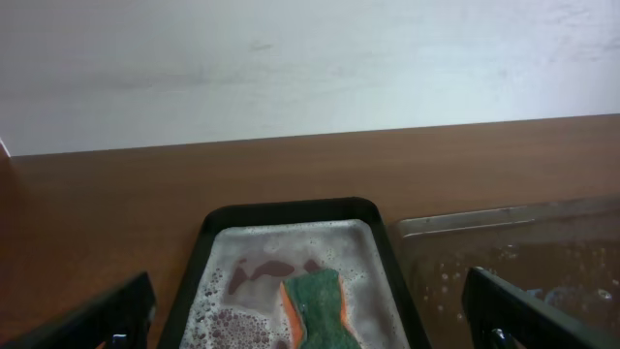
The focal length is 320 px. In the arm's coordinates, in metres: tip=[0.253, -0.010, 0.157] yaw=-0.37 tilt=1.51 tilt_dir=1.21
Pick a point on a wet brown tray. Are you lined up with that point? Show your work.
Wet brown tray: pixel (527, 242)
Spot straight below the gripper: below the picture
Error right in the picture ≈ 0.226 m
Error up in the picture ≈ 0.193 m
Picture right, in the arm's axes = (cos(yaw), sin(yaw)) = (cos(-0.37), sin(-0.37)) = (0.932, -0.362)
Picture up, in the arm's axes = (-sin(yaw), cos(yaw)) = (0.362, 0.932)
Move = error right × picture right + error up × picture up = 0.226 × (0.932, -0.362) + 0.193 × (0.362, 0.932) = (0.280, 0.098) m
New position = tip + move = (0.253, -0.010) + (0.280, 0.098) = (0.533, 0.088) m
Distance to move = √(0.280² + 0.098²) = 0.297 m
Lined up (within 0.02 m)? 0.297 ≥ 0.02, so no
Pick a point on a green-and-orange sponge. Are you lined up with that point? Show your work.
Green-and-orange sponge: pixel (318, 310)
Spot straight below the gripper: below the picture
Error right in the picture ≈ -0.001 m
Error up in the picture ≈ 0.096 m
Picture right, in the arm's axes = (cos(yaw), sin(yaw)) = (cos(-0.37), sin(-0.37)) = (0.932, -0.362)
Picture up, in the arm's axes = (-sin(yaw), cos(yaw)) = (0.362, 0.932)
Move = error right × picture right + error up × picture up = -0.001 × (0.932, -0.362) + 0.096 × (0.362, 0.932) = (0.034, 0.090) m
New position = tip + move = (0.253, -0.010) + (0.034, 0.090) = (0.287, 0.080) m
Distance to move = √(0.034² + 0.090²) = 0.096 m
Lined up (within 0.02 m)? 0.096 ≥ 0.02, so no
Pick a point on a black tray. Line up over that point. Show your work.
Black tray: pixel (292, 210)
Spot straight below the gripper: below the picture
Error right in the picture ≈ -0.030 m
Error up in the picture ≈ 0.231 m
Picture right, in the arm's axes = (cos(yaw), sin(yaw)) = (cos(-0.37), sin(-0.37)) = (0.932, -0.362)
Picture up, in the arm's axes = (-sin(yaw), cos(yaw)) = (0.362, 0.932)
Move = error right × picture right + error up × picture up = -0.030 × (0.932, -0.362) + 0.231 × (0.362, 0.932) = (0.056, 0.226) m
New position = tip + move = (0.253, -0.010) + (0.056, 0.226) = (0.309, 0.216) m
Distance to move = √(0.056² + 0.226²) = 0.233 m
Already lined up (within 0.02 m)? 0.233 ≥ 0.02, so no
